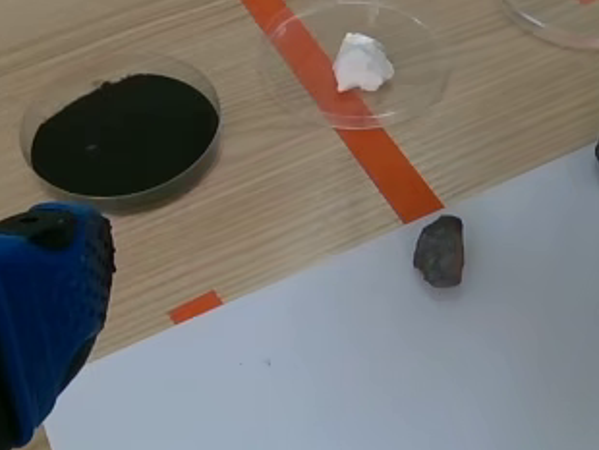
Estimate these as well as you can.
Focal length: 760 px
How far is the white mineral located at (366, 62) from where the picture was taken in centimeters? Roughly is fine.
36 centimeters

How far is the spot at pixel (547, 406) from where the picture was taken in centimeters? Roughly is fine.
27 centimeters

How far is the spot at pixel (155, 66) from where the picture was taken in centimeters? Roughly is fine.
38 centimeters

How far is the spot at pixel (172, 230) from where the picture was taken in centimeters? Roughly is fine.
32 centimeters

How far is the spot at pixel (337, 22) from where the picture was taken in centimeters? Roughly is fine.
40 centimeters

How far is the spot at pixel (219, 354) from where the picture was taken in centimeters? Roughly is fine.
28 centimeters

